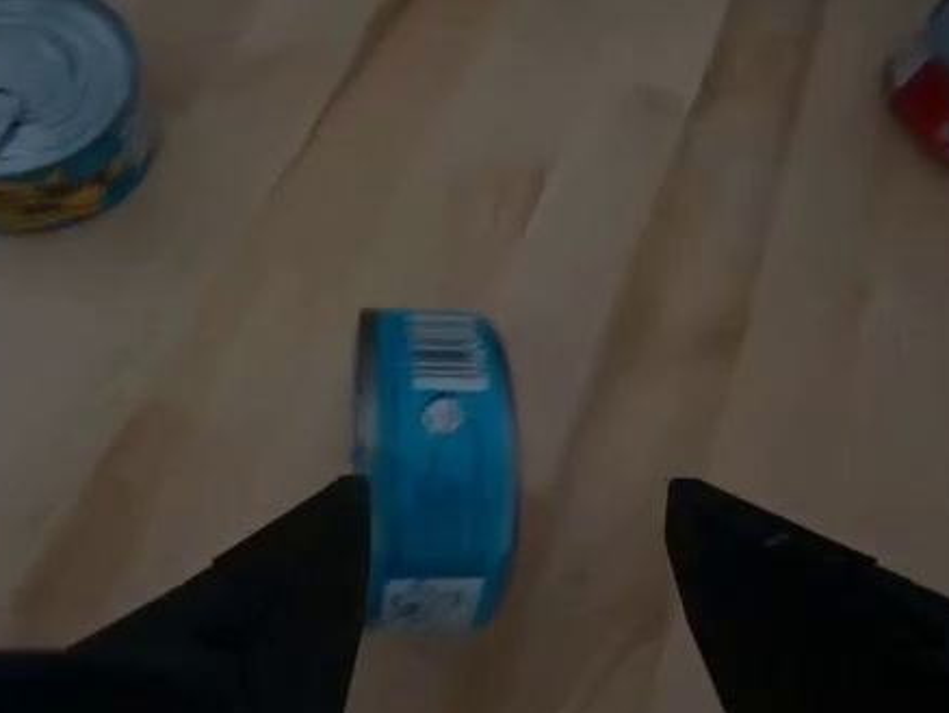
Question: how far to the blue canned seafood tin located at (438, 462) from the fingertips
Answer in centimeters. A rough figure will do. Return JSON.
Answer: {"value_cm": 4}

